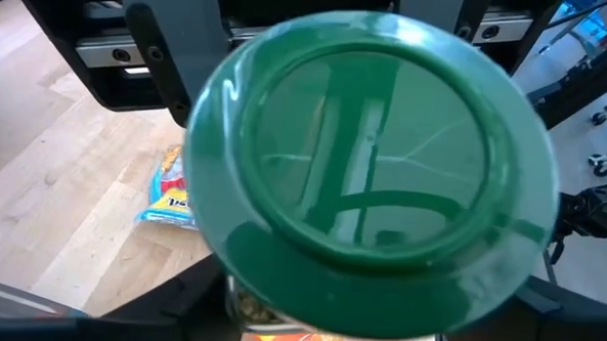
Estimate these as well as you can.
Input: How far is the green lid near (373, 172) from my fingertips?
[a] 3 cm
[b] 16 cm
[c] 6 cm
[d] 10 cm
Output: c
